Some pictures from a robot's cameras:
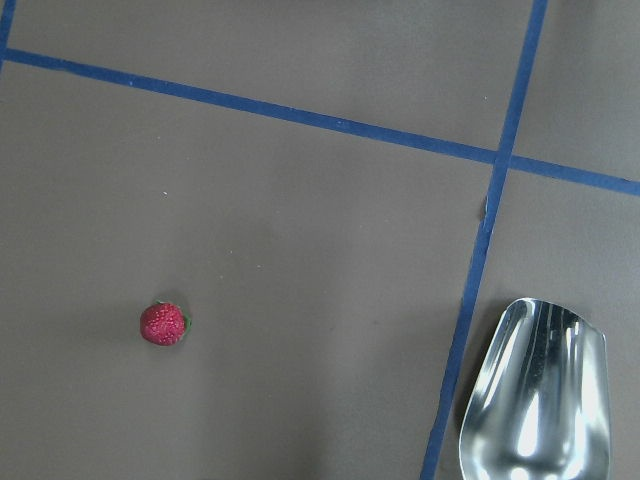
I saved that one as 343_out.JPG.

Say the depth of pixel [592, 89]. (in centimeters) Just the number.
33.2
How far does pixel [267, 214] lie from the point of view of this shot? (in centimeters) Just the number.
34.8
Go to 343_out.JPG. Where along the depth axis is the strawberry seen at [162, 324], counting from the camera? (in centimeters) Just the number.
32.8
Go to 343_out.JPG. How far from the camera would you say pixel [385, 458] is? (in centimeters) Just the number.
34.3
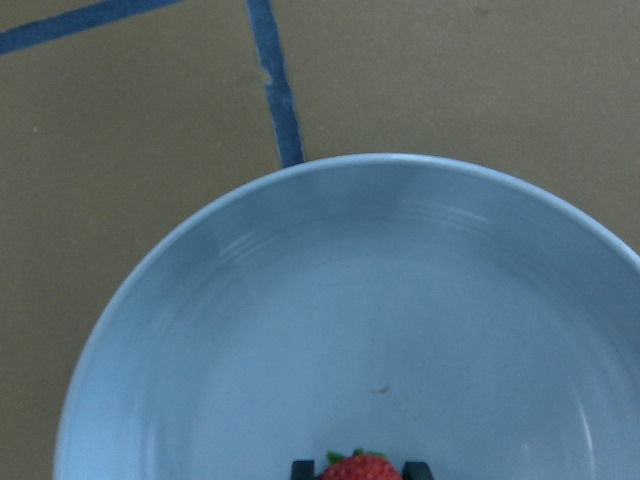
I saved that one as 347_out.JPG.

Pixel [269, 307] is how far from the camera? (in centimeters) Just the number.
16.3
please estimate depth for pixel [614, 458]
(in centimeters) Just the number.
14.6
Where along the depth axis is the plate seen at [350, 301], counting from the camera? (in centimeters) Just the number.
16.1
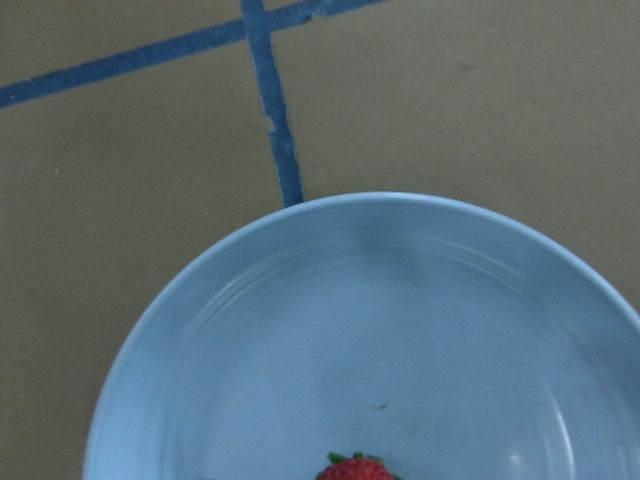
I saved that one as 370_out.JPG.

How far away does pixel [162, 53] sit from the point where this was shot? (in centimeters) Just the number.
20.2
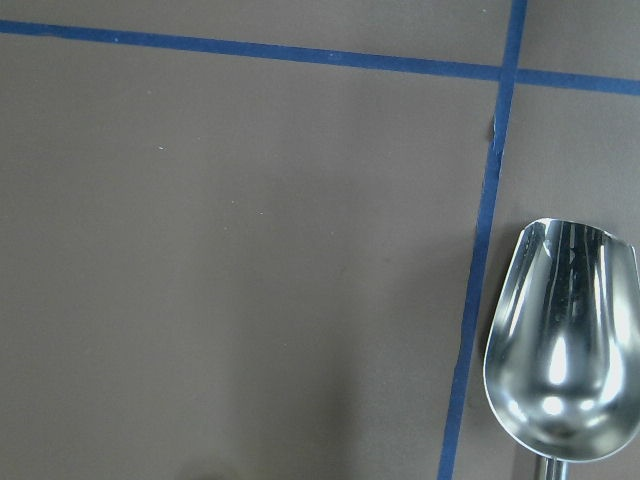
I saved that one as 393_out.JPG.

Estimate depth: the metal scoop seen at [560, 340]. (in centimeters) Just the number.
30.1
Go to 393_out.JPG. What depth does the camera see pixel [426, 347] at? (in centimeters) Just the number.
32.8
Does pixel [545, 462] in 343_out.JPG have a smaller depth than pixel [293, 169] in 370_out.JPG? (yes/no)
No
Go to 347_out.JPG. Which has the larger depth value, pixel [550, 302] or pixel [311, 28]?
pixel [311, 28]
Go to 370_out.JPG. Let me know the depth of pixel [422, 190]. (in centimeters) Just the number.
18.4
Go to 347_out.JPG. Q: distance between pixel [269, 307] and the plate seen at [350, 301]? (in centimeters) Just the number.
2.9
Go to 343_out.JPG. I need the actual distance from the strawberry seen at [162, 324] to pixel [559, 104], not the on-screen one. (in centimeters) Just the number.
32.5
